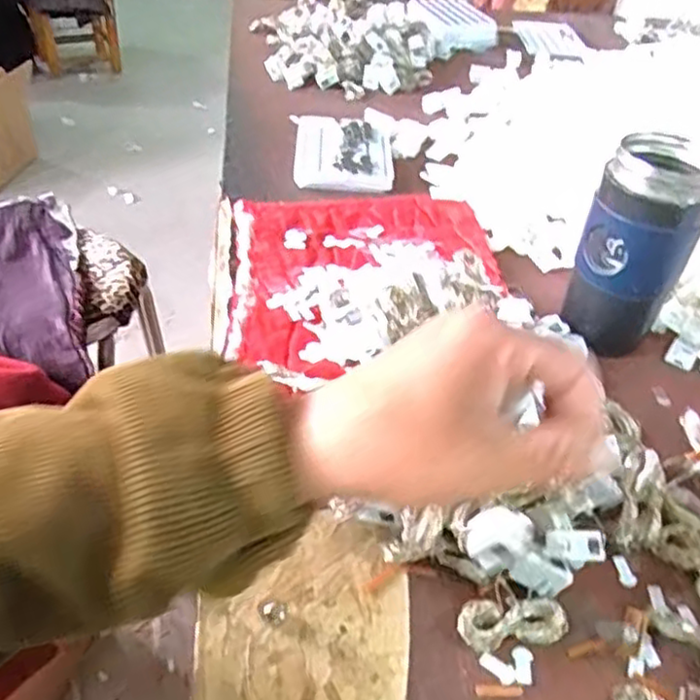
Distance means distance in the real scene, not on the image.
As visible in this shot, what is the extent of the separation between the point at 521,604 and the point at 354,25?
796mm

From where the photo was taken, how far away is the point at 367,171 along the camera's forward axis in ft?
2.22

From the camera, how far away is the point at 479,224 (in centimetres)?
63.0

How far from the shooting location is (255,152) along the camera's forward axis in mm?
745

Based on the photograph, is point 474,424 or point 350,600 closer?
point 474,424

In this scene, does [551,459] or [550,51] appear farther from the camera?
[550,51]

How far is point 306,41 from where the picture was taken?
35.76 inches

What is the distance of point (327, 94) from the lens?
2.829ft

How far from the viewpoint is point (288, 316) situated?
1.674 ft

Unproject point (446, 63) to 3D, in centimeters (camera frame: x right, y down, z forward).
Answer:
(13.2, -39.0, 95.8)

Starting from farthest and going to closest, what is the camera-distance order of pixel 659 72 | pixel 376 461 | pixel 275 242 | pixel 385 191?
pixel 659 72, pixel 385 191, pixel 275 242, pixel 376 461

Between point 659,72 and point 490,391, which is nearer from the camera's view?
point 490,391

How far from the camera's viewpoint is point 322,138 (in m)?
0.72

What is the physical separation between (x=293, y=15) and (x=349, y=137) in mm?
377

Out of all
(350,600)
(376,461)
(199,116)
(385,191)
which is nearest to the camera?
(376,461)

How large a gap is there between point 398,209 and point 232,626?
1.347 ft

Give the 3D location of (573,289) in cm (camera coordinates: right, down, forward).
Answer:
(16.4, -4.5, 51.6)

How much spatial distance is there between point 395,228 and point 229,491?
418 mm

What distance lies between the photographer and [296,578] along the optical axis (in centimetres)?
36.2

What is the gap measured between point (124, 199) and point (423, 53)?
4.394 feet

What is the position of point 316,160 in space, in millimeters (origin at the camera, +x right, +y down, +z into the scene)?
(-33, -184, 683)

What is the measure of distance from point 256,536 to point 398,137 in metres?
0.59

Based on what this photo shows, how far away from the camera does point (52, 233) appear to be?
3.294 feet
